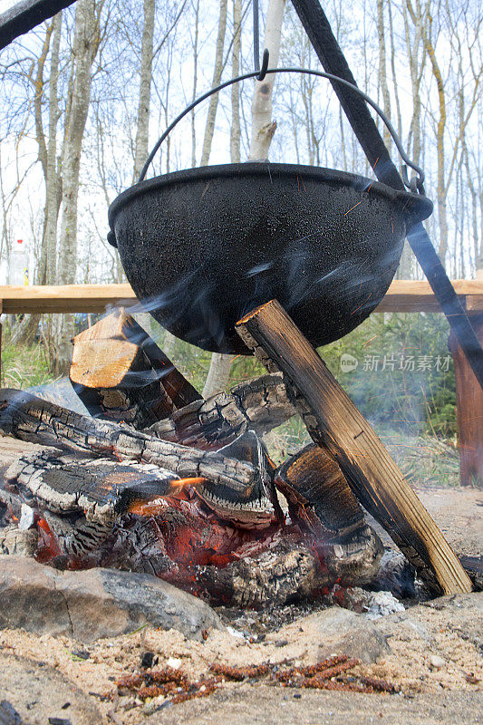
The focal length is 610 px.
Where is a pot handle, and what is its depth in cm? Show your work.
Pixel: (260, 76)
Opposite edges: (187, 106), (423, 171)
Size in pixels = sqrt((423 - 187)^2 + (171 - 106)^2) = 245 px
Real size: about 30.2 cm
Depth = focal length * real size / size in pixels = 610 * 30.2 / 245 = 75.2 cm
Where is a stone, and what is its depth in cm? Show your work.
Pixel: (349, 635)
Opposite edges: (310, 616), (389, 651)
Size in pixels = sqrt((389 - 310)^2 + (651 - 616)^2) = 86 px
Real size: about 7.6 cm
Depth = focal length * real size / size in pixels = 610 * 7.6 / 86 = 53.9 cm
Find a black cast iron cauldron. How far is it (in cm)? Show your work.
Pixel: (261, 246)
Opposite edges: (120, 251), (429, 213)
Size in pixels = sqrt((429 - 120)^2 + (251 - 213)^2) = 311 px
Real size: about 34.6 cm
Depth = focal length * real size / size in pixels = 610 * 34.6 / 311 = 67.9 cm
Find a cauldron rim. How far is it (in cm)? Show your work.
Pixel: (304, 172)
Opposite edges: (116, 197), (431, 202)
Size in pixels = sqrt((431 - 116)^2 + (202 - 197)^2) = 315 px
Real size: about 33.9 cm
Depth = focal length * real size / size in pixels = 610 * 33.9 / 315 = 65.6 cm
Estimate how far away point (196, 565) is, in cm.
71.7
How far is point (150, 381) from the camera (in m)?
0.866
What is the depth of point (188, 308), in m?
0.718
